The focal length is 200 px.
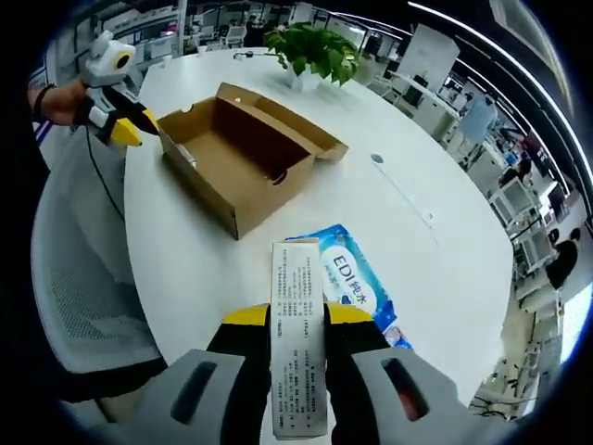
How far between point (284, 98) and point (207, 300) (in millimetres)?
642

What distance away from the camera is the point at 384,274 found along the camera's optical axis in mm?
302

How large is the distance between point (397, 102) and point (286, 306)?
4521 millimetres

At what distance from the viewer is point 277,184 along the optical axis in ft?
0.84

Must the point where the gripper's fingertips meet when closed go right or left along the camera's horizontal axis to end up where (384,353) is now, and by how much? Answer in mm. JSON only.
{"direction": "right", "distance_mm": 22}

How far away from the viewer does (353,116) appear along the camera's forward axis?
0.61 meters

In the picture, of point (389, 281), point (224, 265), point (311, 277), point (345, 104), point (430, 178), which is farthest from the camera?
point (345, 104)

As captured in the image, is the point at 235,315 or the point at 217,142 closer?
the point at 235,315

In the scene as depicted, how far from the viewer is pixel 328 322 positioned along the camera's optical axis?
86 millimetres

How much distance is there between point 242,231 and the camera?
271mm

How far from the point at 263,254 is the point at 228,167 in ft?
0.63

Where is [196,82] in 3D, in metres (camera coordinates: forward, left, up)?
(0.598, 0.428, 0.581)

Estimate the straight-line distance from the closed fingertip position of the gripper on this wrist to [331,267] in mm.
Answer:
122

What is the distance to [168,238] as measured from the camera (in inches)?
10.22

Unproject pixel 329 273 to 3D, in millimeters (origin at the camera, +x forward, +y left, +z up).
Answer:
(239, -40, -69)

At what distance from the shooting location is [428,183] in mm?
489

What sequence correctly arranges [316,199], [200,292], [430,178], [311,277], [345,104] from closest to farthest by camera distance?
[311,277] < [200,292] < [316,199] < [430,178] < [345,104]

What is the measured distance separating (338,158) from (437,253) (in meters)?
0.31

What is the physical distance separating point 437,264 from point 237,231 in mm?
404

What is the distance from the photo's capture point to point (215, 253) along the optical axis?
0.875 feet

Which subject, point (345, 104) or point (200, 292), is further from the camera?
point (345, 104)

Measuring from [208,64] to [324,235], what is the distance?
1201mm

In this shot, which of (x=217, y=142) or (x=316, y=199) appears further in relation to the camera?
(x=217, y=142)

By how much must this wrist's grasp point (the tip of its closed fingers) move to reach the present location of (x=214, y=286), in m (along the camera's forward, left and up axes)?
(0.114, 0.126, -0.038)

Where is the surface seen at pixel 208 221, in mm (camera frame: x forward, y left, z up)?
(291, 144, -3)

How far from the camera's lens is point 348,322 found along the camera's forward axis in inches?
3.21

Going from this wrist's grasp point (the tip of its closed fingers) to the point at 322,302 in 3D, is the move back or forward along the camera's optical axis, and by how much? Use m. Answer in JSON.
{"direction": "back", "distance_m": 0.034}
